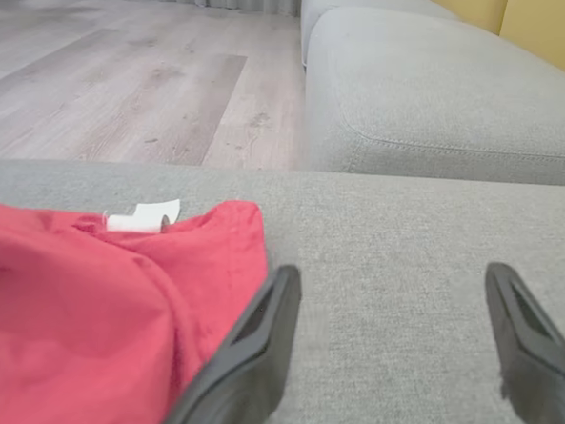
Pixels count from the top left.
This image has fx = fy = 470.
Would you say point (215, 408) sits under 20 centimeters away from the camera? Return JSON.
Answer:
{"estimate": true}
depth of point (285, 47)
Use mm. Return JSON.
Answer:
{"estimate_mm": 2518}
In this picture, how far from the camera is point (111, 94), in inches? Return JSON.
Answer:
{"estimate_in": 66.2}
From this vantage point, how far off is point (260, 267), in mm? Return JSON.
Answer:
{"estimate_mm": 222}
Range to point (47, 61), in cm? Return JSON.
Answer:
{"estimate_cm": 197.2}
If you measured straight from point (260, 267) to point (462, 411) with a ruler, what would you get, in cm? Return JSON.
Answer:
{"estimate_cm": 10.9}
